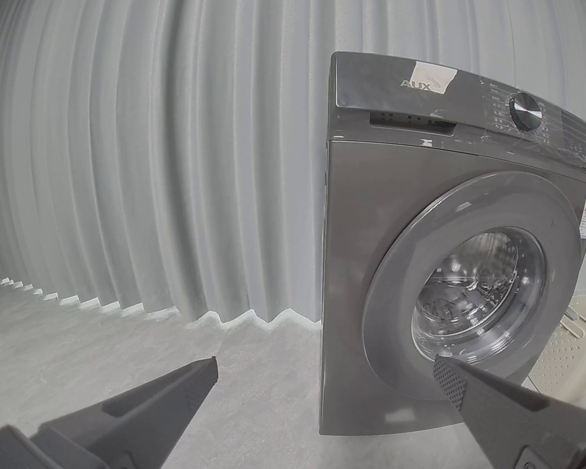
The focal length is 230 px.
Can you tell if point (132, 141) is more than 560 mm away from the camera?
yes
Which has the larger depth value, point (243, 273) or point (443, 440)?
point (243, 273)
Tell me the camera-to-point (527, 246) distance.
roughly 298 mm
